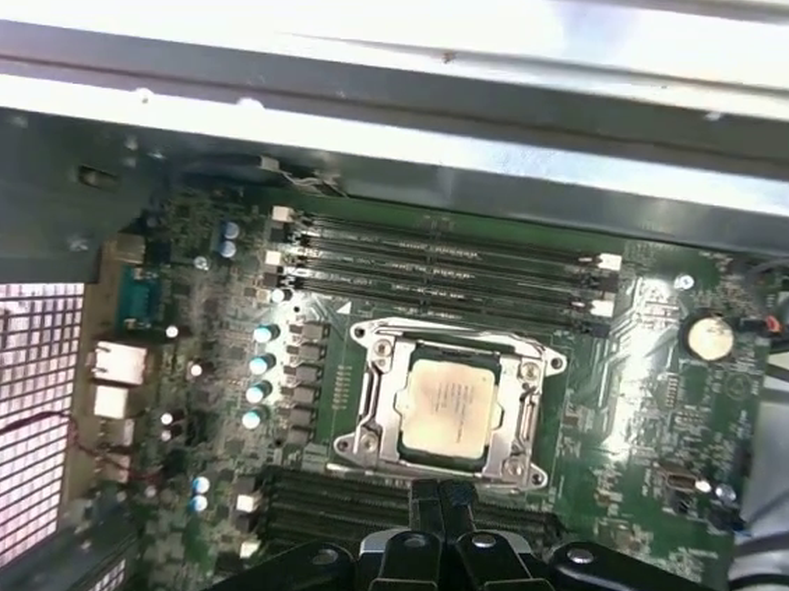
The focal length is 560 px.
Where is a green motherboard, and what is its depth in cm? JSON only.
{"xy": [377, 344], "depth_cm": 26.2}
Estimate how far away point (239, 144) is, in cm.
20.6
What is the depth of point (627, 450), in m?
0.263
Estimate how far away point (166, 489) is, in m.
0.278
